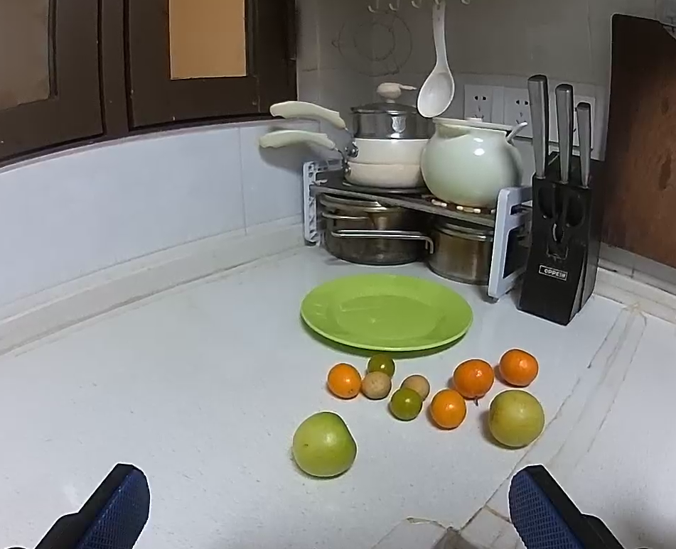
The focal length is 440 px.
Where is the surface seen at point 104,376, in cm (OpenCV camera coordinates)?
(-27.0, 11.0, 44.3)

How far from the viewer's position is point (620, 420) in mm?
364

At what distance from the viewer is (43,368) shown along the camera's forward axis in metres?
0.453

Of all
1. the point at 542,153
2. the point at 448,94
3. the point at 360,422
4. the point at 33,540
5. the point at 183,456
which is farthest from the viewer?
the point at 448,94

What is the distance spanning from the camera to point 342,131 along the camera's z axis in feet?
2.632

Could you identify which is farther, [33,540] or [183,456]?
[183,456]

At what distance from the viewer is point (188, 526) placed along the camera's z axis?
263mm

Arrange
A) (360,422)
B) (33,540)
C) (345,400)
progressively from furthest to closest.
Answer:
(345,400) → (360,422) → (33,540)

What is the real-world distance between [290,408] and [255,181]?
0.489 m

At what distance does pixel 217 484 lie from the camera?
11.97 inches

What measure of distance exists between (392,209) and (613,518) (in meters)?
0.560

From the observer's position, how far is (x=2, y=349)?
0.486 metres

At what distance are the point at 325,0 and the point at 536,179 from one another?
1.813ft

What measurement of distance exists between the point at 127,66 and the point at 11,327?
0.446m

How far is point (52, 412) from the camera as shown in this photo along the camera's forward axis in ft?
1.237

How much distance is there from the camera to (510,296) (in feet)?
2.125

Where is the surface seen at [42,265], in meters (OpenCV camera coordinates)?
(-0.424, -0.029, 0.530)

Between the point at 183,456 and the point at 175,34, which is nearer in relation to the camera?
the point at 183,456

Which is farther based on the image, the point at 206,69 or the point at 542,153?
the point at 206,69

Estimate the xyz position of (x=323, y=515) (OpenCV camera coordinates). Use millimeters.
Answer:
(-10, 171, 279)

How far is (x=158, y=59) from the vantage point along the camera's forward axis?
0.636m

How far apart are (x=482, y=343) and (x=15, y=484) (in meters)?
0.530

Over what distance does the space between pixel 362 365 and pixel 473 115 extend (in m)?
0.553
